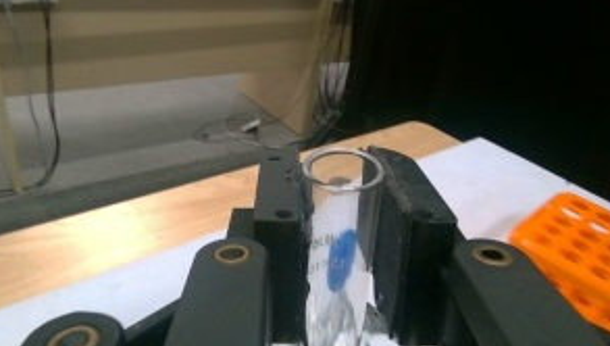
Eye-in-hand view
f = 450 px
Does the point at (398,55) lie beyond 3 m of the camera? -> no
